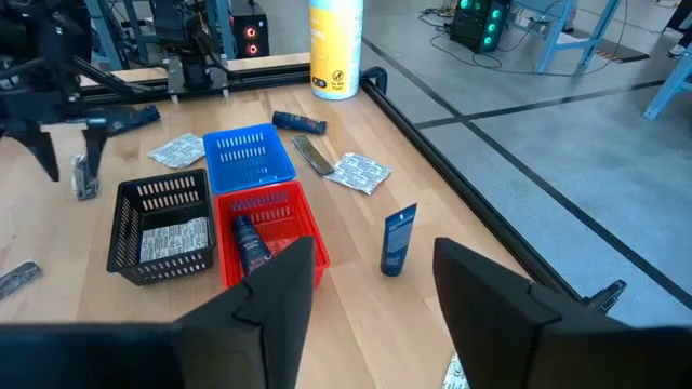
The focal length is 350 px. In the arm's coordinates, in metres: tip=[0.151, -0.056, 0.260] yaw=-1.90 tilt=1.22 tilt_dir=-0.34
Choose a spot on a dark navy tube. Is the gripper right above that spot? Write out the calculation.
Dark navy tube: at (251, 243)
Spot straight below the gripper: below the image
Gap right in the image ≈ -0.121 m
Gap up in the image ≈ 0.219 m
Image right, in the arm's axes = (cos(yaw), sin(yaw)) = (cos(-1.90), sin(-1.90)) = (-0.323, -0.946)
Image up, in the arm's axes = (-sin(yaw), cos(yaw)) = (0.946, -0.323)
Move = gap right × image right + gap up × image up = -0.121 × (-0.323, -0.946) + 0.219 × (0.946, -0.323) = (0.246, 0.044) m
Target = tip + move = (0.151, -0.056) + (0.246, 0.044) = (0.397, -0.012) m
Distance to move = √(0.246² + 0.044²) = 0.250 m
Lined up (within 0.02 m)? 0.250 ≥ 0.02, so no
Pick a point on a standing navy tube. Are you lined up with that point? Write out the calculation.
Standing navy tube: at (399, 240)
Spot straight below the gripper: below the image
Gap right in the image ≈ 0.057 m
Gap up in the image ≈ 0.201 m
Image right, in the arm's axes = (cos(yaw), sin(yaw)) = (cos(-1.90), sin(-1.90)) = (-0.323, -0.946)
Image up, in the arm's axes = (-sin(yaw), cos(yaw)) = (0.946, -0.323)
Move = gap right × image right + gap up × image up = 0.057 × (-0.323, -0.946) + 0.201 × (0.946, -0.323) = (0.172, -0.119) m
Target = tip + move = (0.151, -0.056) + (0.172, -0.119) = (0.323, -0.175) m
Distance to move = √(0.172² + (-0.119)²) = 0.209 m
Lined up (within 0.02 m)? 0.209 ≥ 0.02, so no
